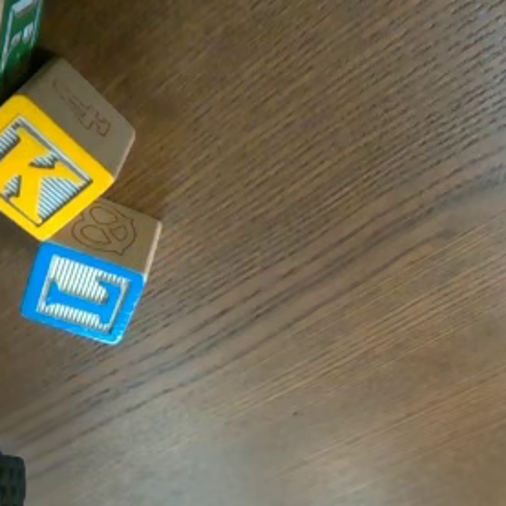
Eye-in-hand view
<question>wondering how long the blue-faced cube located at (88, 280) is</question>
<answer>My estimate is 4.1 centimeters.</answer>
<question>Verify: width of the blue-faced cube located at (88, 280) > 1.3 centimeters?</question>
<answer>yep</answer>
